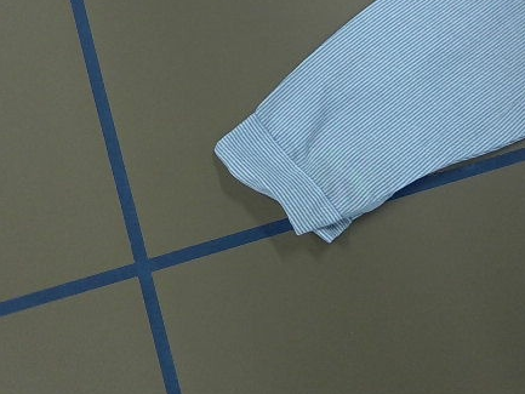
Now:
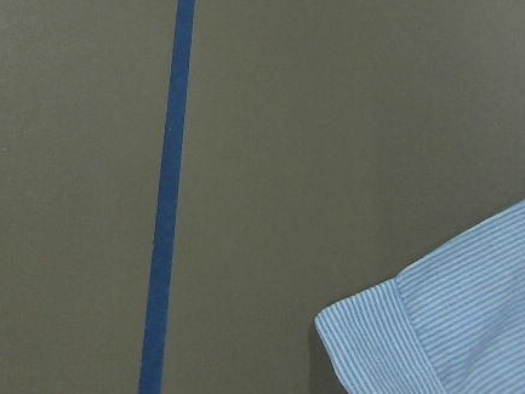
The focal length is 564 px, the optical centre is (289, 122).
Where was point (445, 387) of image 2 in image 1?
[295, 162]
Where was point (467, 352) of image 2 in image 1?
[304, 140]
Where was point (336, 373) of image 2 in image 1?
[231, 173]
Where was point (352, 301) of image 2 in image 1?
[232, 132]
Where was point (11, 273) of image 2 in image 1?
[21, 177]
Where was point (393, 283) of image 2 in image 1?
[254, 115]
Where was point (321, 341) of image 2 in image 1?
[219, 159]
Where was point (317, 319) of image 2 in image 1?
[214, 149]
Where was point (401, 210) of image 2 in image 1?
[250, 70]
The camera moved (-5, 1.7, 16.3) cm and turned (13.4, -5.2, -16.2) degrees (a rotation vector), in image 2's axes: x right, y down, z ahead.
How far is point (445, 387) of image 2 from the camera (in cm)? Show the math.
In image 1: (295, 162)
Lens distortion: small
With the camera's turn undone = (295, 162) rotated by (-13.4, 5.2, 16.2) degrees = (316, 306)
Parallax in x = 316 - 445 = -129 px
Pixels from centre = 316 - 289 = 27 px
Depth = (focal length · move right - pixels from centre · move ahead) / parallax = (564 · (-5) - 27 · 16.3) / (-129) = (-2820 - 440.1) / (-129) = -3260.1 / (-129) = 25.3 cm
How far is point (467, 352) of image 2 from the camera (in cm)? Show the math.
In image 1: (304, 140)
Lens distortion: small
With the camera's turn undone = (304, 140) rotated by (-13.4, 5.2, 16.2) degrees = (331, 285)
Parallax in x = 331 - 467 = -136 px
Pixels from centre = 331 - 289 = 42 px
Depth = (focal length · move right - pixels from centre · move ahead) / parallax = (564 · (-5) - 42 · 16.3) / (-136) = (-2820 - 684.6) / (-136) = -3504.6 / (-136) = 25.8 cm
